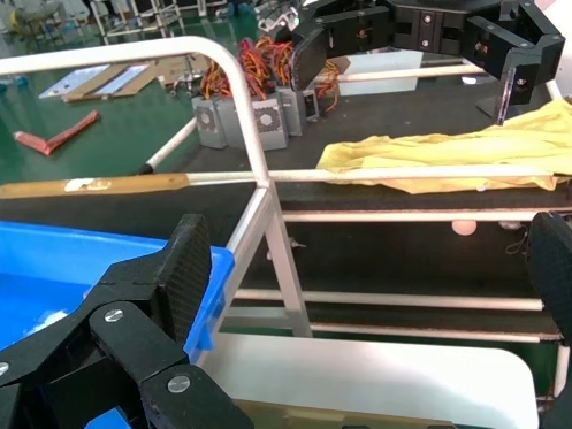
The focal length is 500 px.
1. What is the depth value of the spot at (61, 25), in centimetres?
611.3
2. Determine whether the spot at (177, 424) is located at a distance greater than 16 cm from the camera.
no
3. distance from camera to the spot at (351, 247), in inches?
60.0
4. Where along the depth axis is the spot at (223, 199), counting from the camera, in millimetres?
848
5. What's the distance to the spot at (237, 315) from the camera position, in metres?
1.033
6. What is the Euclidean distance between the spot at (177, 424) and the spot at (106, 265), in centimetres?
56.8
